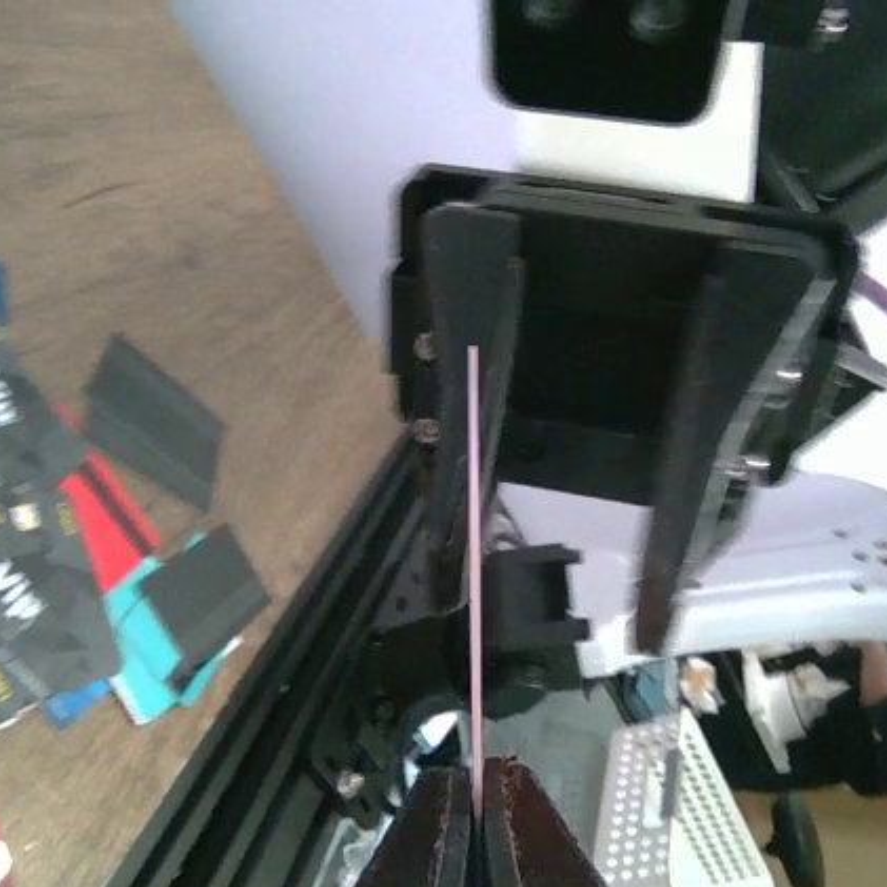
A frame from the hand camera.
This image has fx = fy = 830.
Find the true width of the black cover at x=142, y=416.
That'd be about 3.3 in.
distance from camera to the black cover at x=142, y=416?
It's 17.5 in away.
